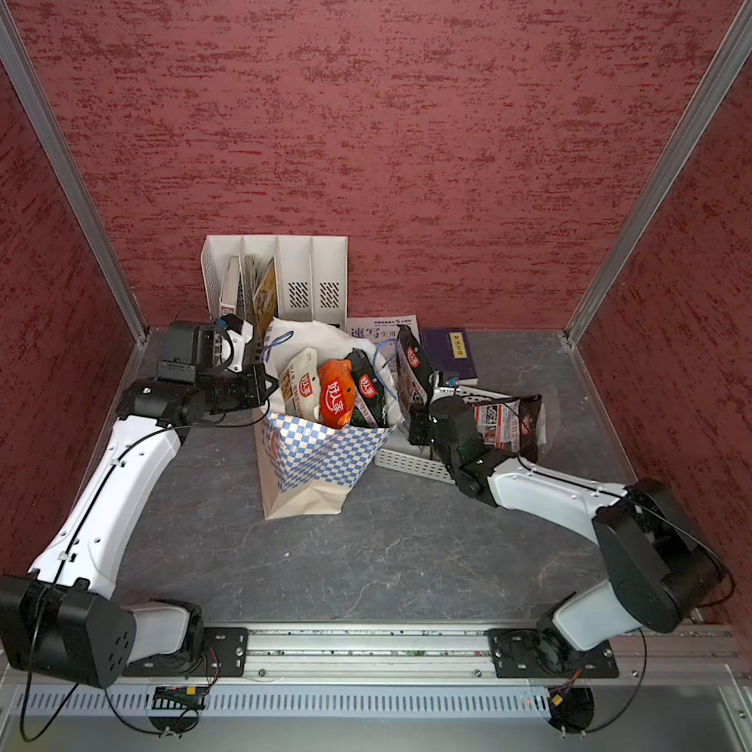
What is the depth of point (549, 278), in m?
1.15
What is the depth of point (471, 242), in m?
1.06
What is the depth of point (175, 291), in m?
1.17
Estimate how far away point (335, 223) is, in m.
1.02
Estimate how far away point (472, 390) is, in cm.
100.9
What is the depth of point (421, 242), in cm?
106.5
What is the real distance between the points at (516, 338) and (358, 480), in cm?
66.7
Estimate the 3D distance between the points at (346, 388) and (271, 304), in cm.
36.6
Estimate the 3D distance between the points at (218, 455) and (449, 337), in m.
0.66
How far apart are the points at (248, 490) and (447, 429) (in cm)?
45.7
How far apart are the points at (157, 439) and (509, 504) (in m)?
0.47
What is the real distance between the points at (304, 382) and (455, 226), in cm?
51.2
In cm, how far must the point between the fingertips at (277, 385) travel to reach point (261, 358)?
5.3
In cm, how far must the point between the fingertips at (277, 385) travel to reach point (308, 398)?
8.0
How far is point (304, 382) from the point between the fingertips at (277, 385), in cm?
9.0
